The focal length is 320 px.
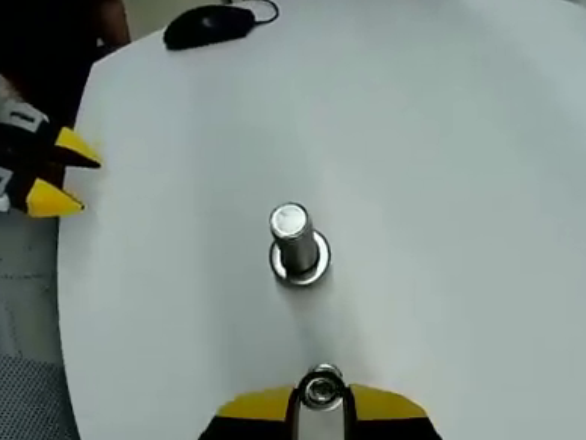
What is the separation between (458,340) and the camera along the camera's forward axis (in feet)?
0.56

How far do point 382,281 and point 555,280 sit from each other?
138mm

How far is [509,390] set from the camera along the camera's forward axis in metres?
0.15

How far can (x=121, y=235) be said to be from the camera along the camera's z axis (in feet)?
0.75

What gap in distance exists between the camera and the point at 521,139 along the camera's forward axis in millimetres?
226

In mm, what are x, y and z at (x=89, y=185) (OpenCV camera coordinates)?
(-194, -37, 259)

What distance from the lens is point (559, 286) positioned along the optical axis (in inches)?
6.72

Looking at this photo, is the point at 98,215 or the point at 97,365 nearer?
the point at 97,365

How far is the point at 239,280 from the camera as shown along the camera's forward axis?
0.20 metres

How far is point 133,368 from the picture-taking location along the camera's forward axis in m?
0.18

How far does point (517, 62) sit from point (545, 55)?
0.269ft

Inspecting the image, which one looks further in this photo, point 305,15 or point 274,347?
point 305,15

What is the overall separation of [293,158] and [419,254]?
11.5 cm

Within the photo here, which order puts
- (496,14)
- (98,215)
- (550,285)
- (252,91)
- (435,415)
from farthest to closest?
(496,14)
(252,91)
(98,215)
(550,285)
(435,415)

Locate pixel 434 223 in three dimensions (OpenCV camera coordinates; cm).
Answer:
(9.7, 0.1, 20.3)

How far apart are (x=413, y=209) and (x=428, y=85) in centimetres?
13.6

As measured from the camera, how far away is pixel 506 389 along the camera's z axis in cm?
15.0

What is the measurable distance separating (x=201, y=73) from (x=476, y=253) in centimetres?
30.4

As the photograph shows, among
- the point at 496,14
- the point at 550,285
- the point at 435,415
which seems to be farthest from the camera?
the point at 496,14

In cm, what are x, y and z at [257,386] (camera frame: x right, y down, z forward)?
(-2.2, 10.0, 17.3)

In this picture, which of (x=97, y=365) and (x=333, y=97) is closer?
(x=97, y=365)

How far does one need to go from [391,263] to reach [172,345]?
0.15 metres

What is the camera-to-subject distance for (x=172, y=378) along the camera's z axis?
17.9 centimetres
